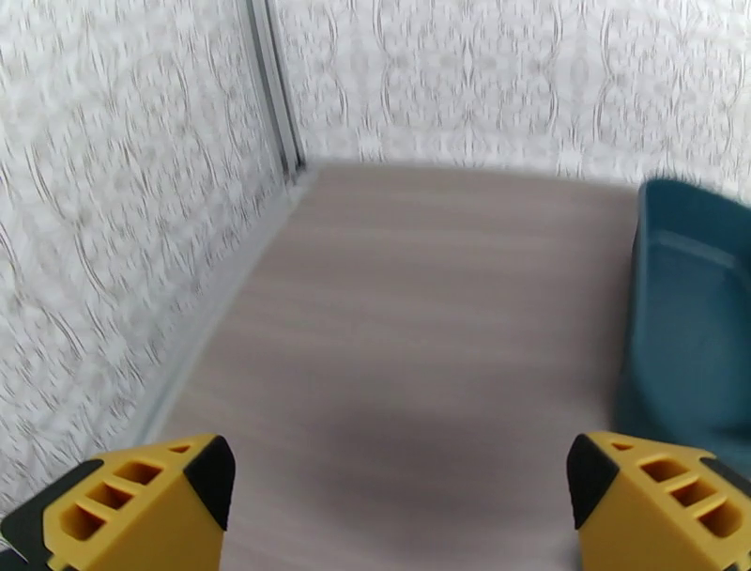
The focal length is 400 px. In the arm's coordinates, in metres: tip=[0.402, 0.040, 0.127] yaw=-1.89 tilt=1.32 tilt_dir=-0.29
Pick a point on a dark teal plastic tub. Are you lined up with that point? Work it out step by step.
Dark teal plastic tub: pixel (684, 393)
Spot straight below the gripper: (407, 542)
Gap right in the image ≈ 0.190 m
Gap up in the image ≈ 0.059 m
Image right, in the arm's axes = (cos(yaw), sin(yaw)) = (cos(-1.89), sin(-1.89)) = (-0.314, -0.949)
Image up, in the arm's axes = (-sin(yaw), cos(yaw)) = (0.949, -0.314)
Move = gap right * image right + gap up * image up = 0.190 * (-0.314, -0.949) + 0.059 * (0.949, -0.314) = (-0.004, -0.199) m
Target = tip + move = (0.402, 0.040) + (-0.004, -0.199) = (0.398, -0.159) m
Distance to move = sqrt((-0.004)^2 + (-0.199)^2) = 0.199 m
Lined up (within 0.02 m)? 0.199 >= 0.02, so no
